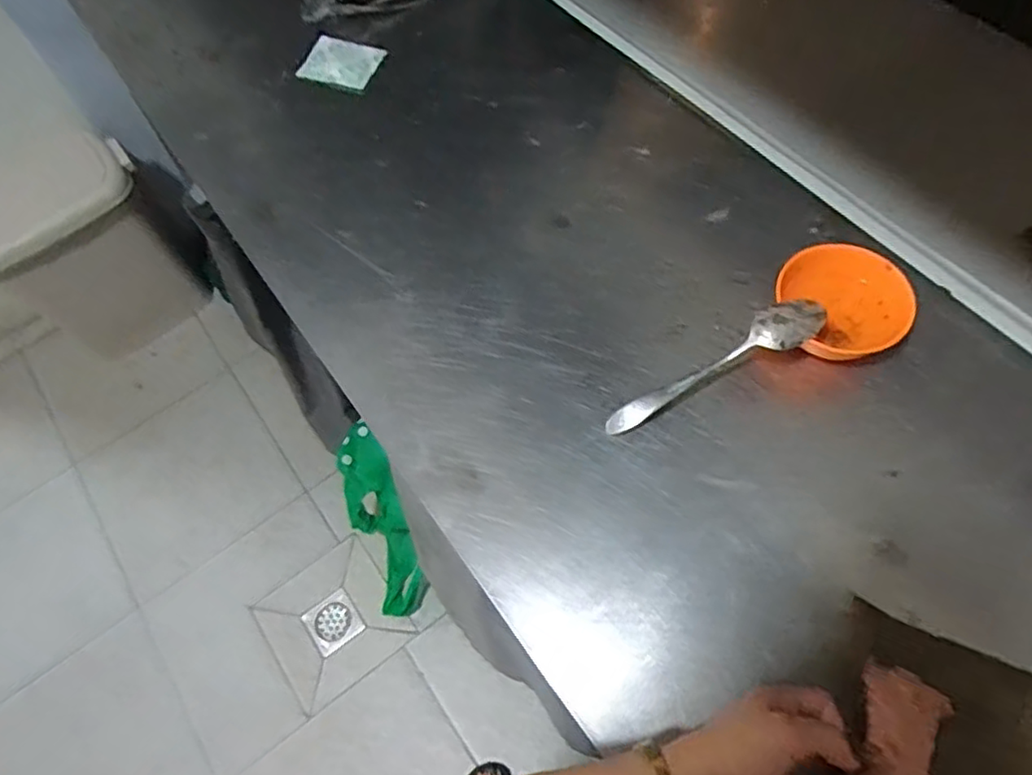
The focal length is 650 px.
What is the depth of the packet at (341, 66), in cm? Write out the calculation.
Endpoints: (295, 74), (387, 53)
True size ≈ 11.2 cm
Size in the image = √((387 - 295)² + (74 - 53)²) = 94 px
Depth = focal length · true size / size in the image = 650 · 11.2 / 94 = 77.4 cm
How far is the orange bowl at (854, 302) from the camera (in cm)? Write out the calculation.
Endpoints: (774, 300), (916, 300)
True size ≈ 12.0 cm
Size in the image = 916 - 774 = 142 px
Depth = focal length · true size / size in the image = 650 · 12.0 / 142 = 54.9 cm
